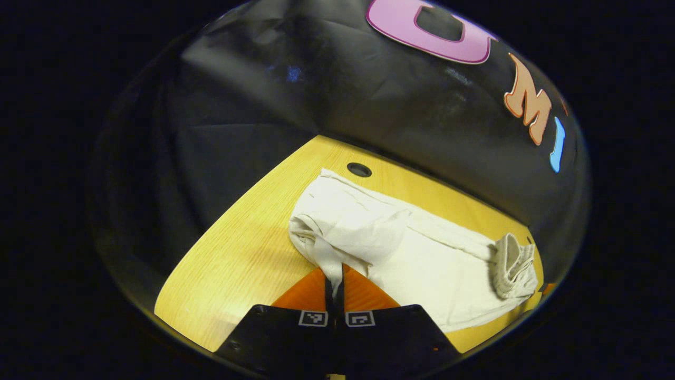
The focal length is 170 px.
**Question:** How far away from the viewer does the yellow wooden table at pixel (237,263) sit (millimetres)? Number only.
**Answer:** 121

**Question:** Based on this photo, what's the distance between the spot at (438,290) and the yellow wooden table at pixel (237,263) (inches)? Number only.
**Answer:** 8.7

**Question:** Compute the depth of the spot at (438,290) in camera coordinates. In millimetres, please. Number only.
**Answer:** 143

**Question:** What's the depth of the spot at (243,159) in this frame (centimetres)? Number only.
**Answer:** 39.7

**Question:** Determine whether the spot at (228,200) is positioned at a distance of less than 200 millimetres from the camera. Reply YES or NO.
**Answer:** NO.

